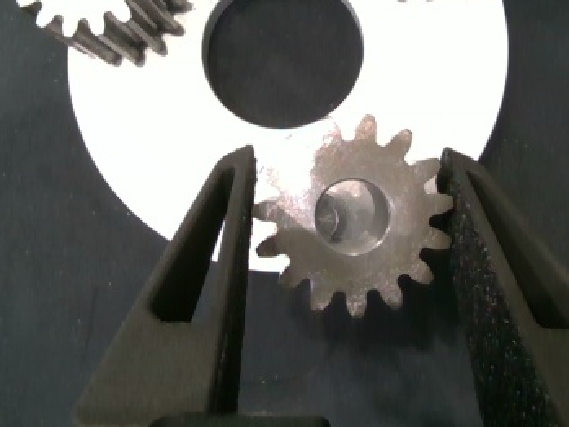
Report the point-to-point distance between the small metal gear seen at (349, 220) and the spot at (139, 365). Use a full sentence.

Measured point to point, the small metal gear seen at (349, 220) and the spot at (139, 365) are 5.6 centimetres apart.

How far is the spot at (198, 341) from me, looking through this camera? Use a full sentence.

The spot at (198, 341) lies at roughly 7.4 centimetres from the camera.

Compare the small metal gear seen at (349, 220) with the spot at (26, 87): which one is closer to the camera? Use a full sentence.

Of the spot at (26, 87) and the small metal gear seen at (349, 220), the one nearer the lens is the small metal gear seen at (349, 220).

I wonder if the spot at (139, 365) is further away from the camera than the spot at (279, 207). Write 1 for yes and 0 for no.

0

